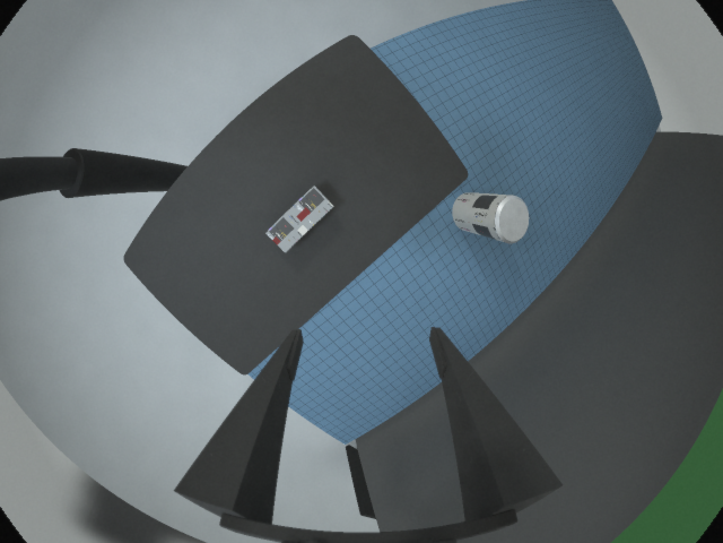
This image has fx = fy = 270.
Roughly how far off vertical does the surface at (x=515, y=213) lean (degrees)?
about 90 deg
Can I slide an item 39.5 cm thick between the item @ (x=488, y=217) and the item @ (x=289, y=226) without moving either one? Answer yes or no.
no
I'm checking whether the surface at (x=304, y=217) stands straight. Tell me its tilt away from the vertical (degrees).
about 90 deg
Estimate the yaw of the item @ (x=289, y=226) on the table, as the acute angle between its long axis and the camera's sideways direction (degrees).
about 42 deg
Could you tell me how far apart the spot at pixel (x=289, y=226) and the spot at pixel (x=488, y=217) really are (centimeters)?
about 26.5 cm
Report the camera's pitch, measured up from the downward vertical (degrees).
about 20 deg
